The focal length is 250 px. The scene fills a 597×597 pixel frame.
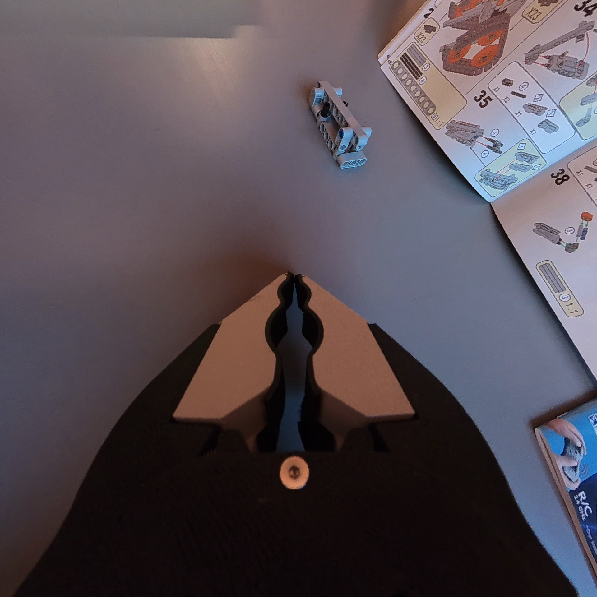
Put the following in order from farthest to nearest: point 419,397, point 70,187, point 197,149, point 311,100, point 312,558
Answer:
point 311,100 > point 197,149 > point 70,187 > point 419,397 > point 312,558

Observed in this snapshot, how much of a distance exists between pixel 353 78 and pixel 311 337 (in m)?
0.251

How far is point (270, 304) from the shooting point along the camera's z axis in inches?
4.20

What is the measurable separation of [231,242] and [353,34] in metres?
0.261

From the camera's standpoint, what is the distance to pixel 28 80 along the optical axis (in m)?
0.150

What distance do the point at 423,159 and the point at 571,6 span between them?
109mm

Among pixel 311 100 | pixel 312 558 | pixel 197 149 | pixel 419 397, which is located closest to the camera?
pixel 312 558

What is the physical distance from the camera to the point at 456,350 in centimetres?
17.1

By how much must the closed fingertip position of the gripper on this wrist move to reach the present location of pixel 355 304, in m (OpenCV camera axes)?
(0.038, 0.017, 0.009)

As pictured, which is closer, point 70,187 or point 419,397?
point 419,397

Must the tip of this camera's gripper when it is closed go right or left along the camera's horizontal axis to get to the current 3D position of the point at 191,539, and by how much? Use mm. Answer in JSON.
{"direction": "left", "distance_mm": 16}

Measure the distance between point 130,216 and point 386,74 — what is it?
26.5 centimetres

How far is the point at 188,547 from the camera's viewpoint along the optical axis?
4.1cm

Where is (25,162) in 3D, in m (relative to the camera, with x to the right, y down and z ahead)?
(-0.148, -0.074, 0.136)

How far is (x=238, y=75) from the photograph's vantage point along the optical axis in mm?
193

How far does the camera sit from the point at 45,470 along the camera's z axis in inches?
4.07

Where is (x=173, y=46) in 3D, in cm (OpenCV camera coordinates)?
(-9.3, -18.7, 18.6)

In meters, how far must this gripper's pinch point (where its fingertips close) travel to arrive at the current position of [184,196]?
0.084

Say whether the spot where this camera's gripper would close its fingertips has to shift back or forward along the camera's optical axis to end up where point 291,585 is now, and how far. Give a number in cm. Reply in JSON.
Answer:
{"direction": "back", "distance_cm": 11.6}

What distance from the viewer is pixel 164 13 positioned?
0.633 feet

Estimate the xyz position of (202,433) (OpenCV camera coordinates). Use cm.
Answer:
(-2.3, 3.3, 6.1)

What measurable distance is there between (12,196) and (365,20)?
34.2 centimetres

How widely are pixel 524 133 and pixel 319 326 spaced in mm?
221

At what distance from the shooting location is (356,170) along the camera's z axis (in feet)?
0.642

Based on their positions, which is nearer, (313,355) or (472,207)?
(313,355)

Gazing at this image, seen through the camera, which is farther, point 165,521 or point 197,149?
point 197,149

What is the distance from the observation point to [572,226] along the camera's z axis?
7.21 inches
